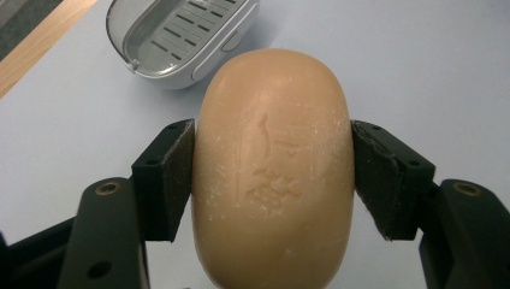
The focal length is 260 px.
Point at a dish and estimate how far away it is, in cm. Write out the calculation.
Location: (181, 33)
Opposite edges: (112, 44), (237, 44)
Size in the image = 237 - 112 = 125 px
Actual size ≈ 9.7 cm
Distance = focal length · actual size / size in the image = 260 · 9.7 / 125 = 20.2 cm
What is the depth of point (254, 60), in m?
0.10
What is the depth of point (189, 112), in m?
0.24
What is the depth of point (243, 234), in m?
0.08
